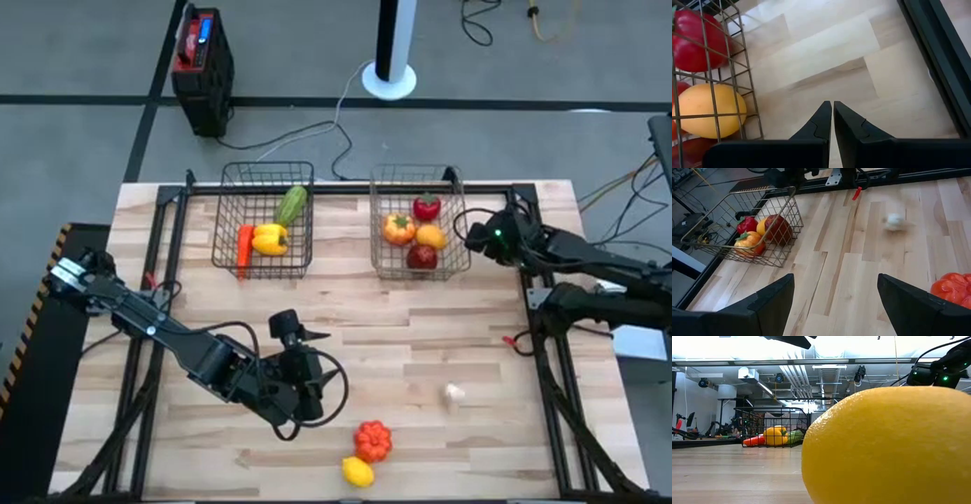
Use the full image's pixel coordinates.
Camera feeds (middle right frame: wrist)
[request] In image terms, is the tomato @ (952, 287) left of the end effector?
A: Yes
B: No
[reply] B
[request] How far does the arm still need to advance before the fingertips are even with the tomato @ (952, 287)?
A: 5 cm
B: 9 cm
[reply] B
